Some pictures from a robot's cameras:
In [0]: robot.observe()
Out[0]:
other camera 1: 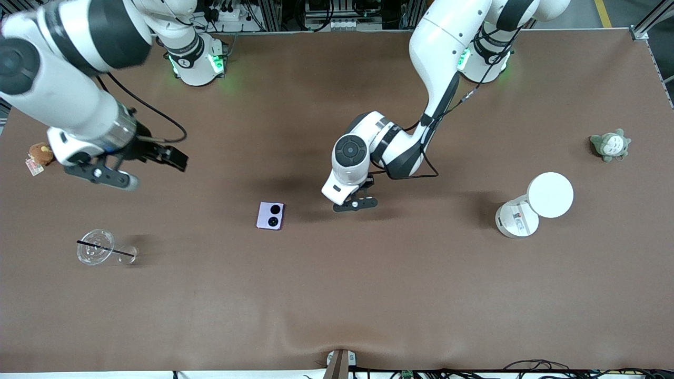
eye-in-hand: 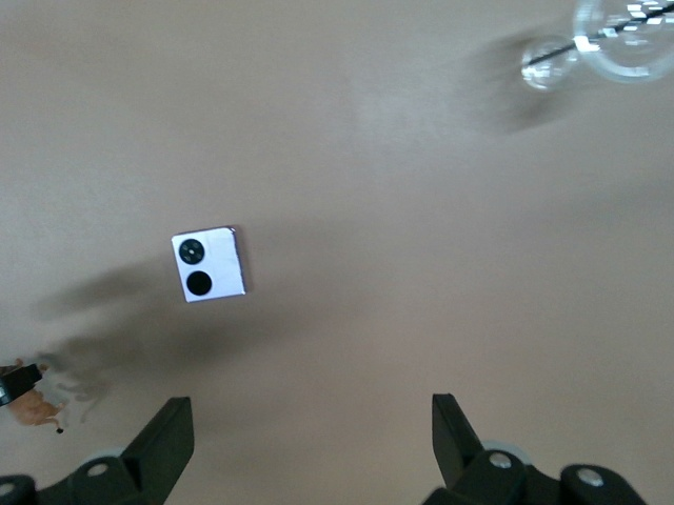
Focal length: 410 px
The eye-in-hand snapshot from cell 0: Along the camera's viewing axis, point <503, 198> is 48.6 centimeters out.
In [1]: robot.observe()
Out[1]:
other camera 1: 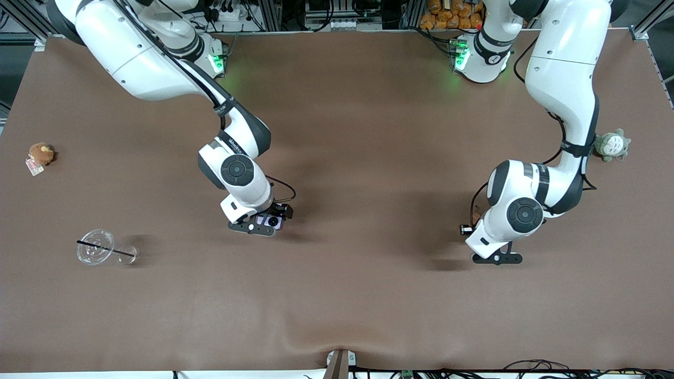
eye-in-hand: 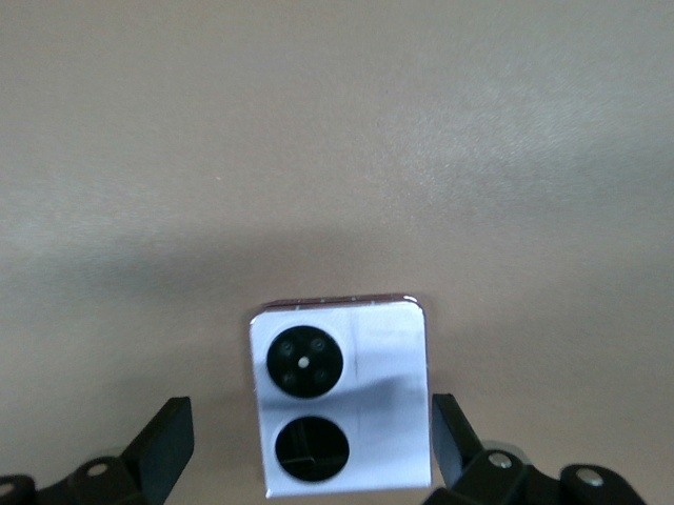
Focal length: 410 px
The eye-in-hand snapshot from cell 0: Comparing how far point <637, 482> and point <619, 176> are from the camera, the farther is point <637, 482>.
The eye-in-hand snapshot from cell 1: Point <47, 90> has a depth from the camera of 17.0 centimeters.
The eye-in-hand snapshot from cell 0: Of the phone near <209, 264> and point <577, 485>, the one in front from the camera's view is point <577, 485>.
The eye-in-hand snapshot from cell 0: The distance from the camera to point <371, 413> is 54.4 centimeters.
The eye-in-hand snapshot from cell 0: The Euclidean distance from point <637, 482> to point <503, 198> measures 45.0 centimeters.
